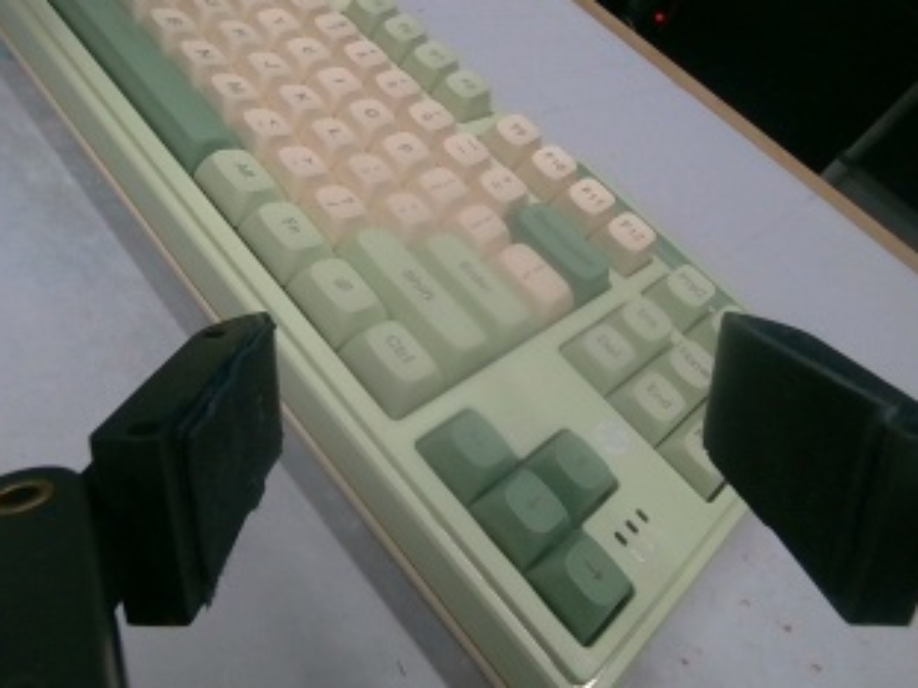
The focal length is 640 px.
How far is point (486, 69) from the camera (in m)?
0.349
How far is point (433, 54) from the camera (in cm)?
24.7
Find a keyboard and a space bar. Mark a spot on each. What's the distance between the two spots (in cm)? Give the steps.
Keyboard: pixel (363, 204), depth ≈ 19.4 cm
Space bar: pixel (157, 89), depth ≈ 18.9 cm
Offset across the image ≈ 6.9 cm
Depth offset = 19.4 - 18.9 = 0.5 cm
Distance = √(offset across the image² + depth offset²) = √(6.9² + 0.5²) = 6.9 cm
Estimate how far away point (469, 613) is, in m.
0.139
